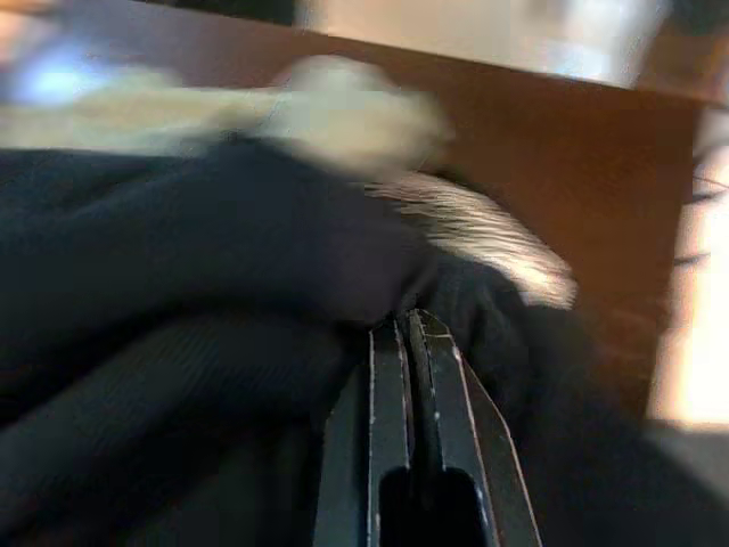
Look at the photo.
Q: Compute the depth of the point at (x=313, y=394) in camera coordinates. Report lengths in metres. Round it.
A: 0.08 meters
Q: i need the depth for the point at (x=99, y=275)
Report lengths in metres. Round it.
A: 0.07 meters
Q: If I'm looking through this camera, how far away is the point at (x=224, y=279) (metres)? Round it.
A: 0.08 meters
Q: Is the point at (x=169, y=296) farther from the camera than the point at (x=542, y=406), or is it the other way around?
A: The point at (x=542, y=406)
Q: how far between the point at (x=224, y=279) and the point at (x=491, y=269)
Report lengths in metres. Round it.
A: 0.06 meters
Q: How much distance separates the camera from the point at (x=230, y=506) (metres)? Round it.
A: 0.08 meters
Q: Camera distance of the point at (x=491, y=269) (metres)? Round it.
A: 0.11 meters
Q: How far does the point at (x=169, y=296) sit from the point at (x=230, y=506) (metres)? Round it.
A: 0.04 meters
